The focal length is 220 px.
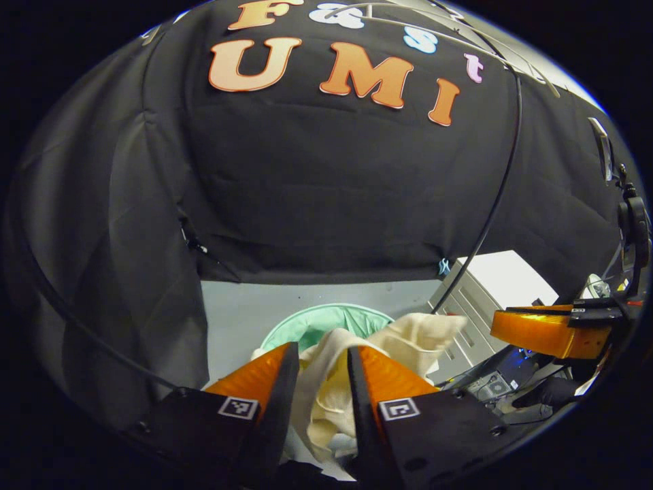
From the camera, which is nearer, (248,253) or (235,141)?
(235,141)

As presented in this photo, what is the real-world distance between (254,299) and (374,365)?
92.3 cm

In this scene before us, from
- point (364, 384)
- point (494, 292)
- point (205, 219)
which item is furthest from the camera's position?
point (205, 219)

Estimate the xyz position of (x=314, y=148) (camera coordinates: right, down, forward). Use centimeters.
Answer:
(-4.0, -37.2, 66.9)

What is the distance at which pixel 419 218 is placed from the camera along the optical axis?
90.1 cm

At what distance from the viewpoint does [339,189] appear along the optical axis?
0.778 meters

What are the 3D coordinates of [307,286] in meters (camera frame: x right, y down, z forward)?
(-0.092, 0.230, 1.050)

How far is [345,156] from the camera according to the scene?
70.3cm

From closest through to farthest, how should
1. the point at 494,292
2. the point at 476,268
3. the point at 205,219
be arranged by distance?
the point at 494,292 < the point at 476,268 < the point at 205,219

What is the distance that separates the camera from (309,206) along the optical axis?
31.57 inches

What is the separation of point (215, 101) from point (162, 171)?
323mm

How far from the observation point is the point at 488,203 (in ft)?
2.775

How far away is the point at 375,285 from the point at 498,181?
0.902 m

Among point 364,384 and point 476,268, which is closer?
point 364,384

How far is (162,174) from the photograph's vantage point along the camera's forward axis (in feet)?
1.815

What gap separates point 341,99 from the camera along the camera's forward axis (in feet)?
1.881

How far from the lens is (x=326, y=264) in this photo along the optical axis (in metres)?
0.997

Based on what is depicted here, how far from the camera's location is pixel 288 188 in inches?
29.33

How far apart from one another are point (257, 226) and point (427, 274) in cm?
92.9

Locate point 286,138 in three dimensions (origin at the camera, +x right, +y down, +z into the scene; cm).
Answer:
(-13.0, -40.0, 63.2)

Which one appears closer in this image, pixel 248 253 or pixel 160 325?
pixel 160 325

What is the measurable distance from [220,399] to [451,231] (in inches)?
44.24

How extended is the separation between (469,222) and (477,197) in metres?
0.155
